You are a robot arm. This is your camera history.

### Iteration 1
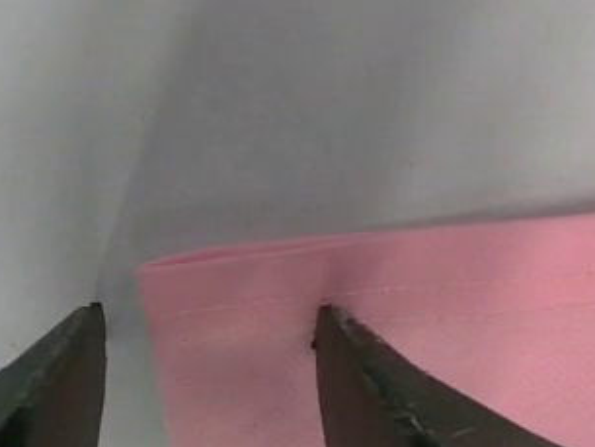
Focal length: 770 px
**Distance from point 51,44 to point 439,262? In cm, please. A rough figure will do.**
About 9 cm, straight-line.

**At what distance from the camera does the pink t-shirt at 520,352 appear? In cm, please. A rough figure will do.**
The camera is 16 cm from the pink t-shirt at 520,352.

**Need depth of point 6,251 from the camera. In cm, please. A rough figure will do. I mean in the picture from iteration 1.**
15 cm, roughly.


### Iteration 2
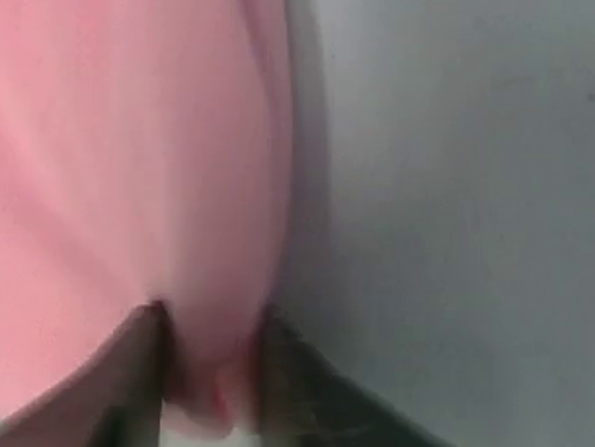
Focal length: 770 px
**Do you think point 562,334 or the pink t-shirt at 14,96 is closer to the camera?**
Point 562,334, it seems.

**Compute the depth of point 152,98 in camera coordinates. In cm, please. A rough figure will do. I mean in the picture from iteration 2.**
Approximately 14 cm.

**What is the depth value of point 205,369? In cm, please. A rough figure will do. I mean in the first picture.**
Depth: 16 cm.

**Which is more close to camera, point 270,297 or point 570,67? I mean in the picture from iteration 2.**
It's point 570,67.

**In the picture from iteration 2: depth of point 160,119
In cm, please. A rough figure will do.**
Roughly 14 cm from the viewpoint.

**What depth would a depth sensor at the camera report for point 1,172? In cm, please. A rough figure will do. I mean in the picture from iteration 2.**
Somewhere near 17 cm.

